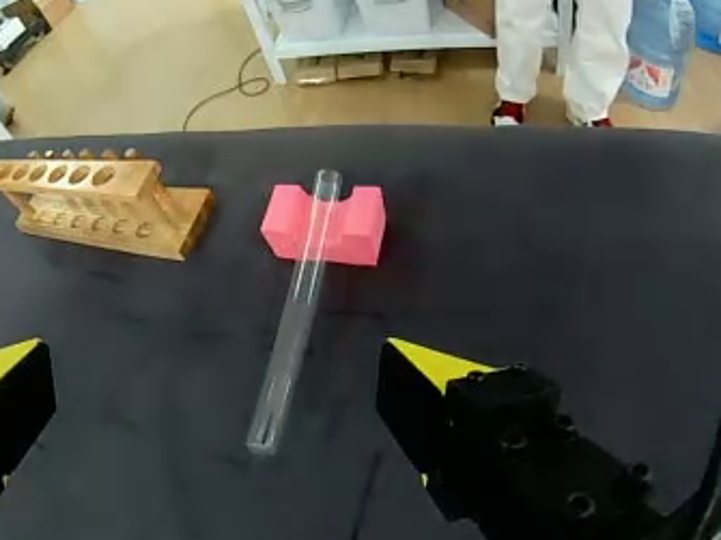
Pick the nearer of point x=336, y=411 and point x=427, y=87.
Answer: point x=336, y=411
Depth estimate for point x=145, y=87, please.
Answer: 1.92 metres
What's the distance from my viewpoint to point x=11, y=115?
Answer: 2.09 metres
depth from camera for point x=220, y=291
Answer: 0.33 metres
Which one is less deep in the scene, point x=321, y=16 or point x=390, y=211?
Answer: point x=390, y=211
